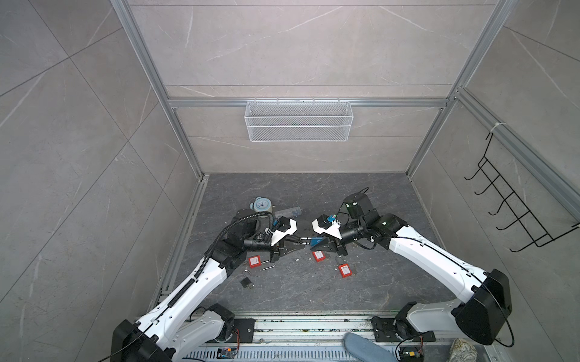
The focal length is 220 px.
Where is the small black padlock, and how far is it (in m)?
(246, 283), 0.852 m
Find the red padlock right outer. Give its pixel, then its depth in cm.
(345, 271), 87.1 cm
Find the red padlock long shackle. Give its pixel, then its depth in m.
(254, 261), 0.892 m
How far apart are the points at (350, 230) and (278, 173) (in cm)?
68.8
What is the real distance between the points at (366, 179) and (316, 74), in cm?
60.2
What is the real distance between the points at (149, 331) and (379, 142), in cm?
111.4
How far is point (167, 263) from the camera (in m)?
0.962
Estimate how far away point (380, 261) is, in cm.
91.7
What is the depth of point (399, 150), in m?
1.149
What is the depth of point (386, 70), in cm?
85.6
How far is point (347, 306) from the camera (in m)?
0.803
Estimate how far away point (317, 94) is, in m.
0.931
